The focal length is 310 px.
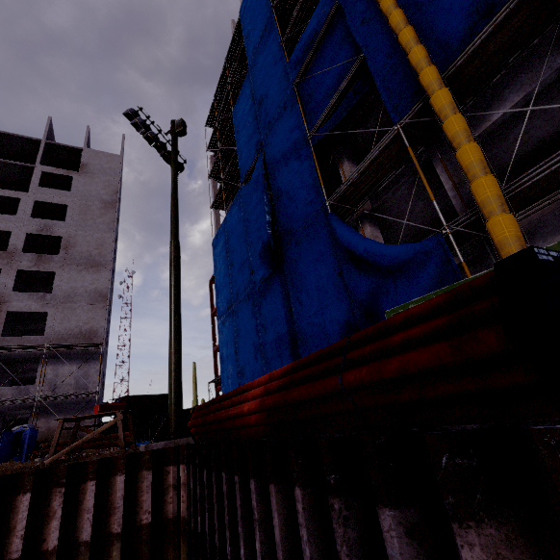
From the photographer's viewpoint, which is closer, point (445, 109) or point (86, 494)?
point (86, 494)

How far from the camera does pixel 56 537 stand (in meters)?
5.36

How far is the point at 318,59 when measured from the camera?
14816 mm

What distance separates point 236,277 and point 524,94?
1758 cm

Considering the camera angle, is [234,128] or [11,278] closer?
[234,128]

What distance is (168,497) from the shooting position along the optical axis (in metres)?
6.34

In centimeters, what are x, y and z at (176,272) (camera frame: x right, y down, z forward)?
(-313, -22, 922)

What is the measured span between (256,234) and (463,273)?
11.6m

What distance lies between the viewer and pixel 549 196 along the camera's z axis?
7.52m

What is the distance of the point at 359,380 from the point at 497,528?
39.1 inches

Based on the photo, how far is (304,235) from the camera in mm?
14237

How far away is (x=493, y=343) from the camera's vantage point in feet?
4.81

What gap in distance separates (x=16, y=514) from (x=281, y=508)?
5.49m

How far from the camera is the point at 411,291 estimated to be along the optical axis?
870 cm

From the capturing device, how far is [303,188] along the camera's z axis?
14562 millimetres

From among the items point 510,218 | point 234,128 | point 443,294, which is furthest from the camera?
point 234,128

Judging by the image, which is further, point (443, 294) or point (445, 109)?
point (445, 109)

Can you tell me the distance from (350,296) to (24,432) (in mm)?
25246

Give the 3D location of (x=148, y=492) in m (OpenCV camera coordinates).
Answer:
(-2.62, 4.21, 6.19)

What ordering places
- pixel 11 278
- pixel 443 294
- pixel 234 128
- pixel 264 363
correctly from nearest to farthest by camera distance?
pixel 443 294 → pixel 264 363 → pixel 234 128 → pixel 11 278

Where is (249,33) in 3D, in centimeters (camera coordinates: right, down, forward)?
(-233, -1889, 2291)

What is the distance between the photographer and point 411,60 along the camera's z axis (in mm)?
8612

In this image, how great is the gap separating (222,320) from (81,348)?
1368 centimetres
